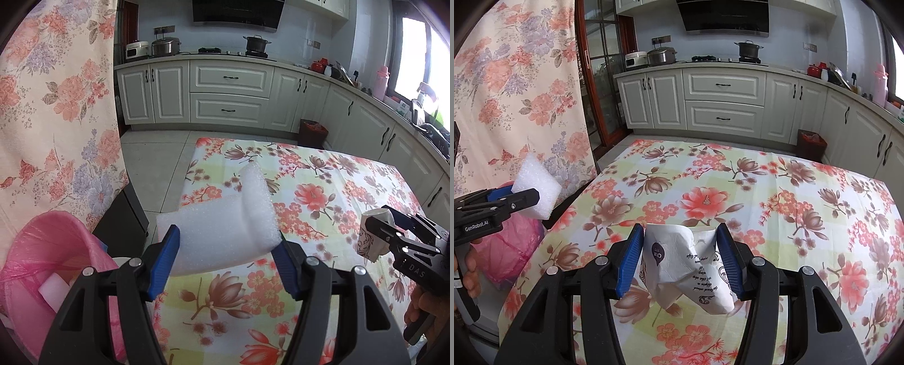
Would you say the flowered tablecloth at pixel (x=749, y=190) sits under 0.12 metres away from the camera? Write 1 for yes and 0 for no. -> 0
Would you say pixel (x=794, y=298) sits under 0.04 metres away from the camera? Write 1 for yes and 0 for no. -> 0
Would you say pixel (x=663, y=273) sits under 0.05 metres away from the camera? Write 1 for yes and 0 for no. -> 0
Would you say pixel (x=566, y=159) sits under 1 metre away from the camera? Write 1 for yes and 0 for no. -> 1
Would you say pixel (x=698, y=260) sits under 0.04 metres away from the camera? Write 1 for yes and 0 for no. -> 0
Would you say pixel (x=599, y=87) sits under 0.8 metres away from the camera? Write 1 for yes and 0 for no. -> 0
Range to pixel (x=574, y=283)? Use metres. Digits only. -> 0.059
